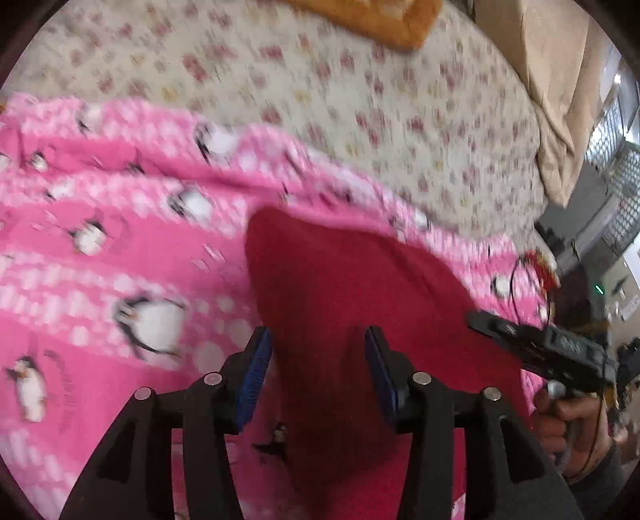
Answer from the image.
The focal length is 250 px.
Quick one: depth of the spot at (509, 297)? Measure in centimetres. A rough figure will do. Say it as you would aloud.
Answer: thirty-nine centimetres
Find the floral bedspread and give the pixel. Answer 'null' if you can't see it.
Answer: (401, 103)
